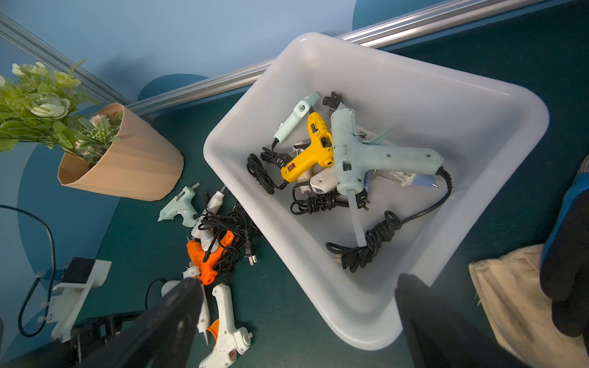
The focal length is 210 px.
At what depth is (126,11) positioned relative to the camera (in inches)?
18.00

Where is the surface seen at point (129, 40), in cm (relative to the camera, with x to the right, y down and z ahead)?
(-41.6, -31.3, 51.9)

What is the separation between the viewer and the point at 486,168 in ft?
0.696

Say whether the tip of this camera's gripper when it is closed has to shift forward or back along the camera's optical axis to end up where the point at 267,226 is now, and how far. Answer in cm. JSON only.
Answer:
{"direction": "forward", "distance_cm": 18.4}

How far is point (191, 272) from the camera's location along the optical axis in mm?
404

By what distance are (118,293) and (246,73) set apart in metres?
0.592

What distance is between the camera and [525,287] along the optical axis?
0.820ft

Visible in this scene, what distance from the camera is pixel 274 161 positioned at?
0.415m

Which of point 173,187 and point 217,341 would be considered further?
point 173,187

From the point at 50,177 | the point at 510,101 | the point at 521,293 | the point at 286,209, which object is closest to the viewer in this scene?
the point at 510,101

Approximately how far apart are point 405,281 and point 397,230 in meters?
0.271

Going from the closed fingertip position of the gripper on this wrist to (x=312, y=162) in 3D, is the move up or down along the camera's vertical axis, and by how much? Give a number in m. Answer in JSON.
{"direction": "up", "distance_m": 0.070}

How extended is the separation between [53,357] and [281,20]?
1.971 ft

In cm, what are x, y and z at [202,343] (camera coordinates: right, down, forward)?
(-16.8, 28.4, 37.3)

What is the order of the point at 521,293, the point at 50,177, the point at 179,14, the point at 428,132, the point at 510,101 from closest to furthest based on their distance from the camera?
1. the point at 510,101
2. the point at 521,293
3. the point at 428,132
4. the point at 179,14
5. the point at 50,177

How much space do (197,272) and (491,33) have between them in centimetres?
72.0

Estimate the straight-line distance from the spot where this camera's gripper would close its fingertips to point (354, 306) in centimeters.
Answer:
18.3

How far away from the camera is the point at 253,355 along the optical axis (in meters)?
0.334

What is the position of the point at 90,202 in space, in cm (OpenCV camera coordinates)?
(-60.9, 8.0, 61.5)

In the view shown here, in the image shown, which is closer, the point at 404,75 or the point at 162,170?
the point at 404,75

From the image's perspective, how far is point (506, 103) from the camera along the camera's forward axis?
23.0cm

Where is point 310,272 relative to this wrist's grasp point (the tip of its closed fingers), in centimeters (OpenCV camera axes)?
(1.8, 5.5, 14.5)

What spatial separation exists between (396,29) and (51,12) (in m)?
0.767

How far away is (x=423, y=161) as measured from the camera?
29.1cm

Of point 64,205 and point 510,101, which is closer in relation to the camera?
point 510,101

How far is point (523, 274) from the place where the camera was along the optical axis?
255mm

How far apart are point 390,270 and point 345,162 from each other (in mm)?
163
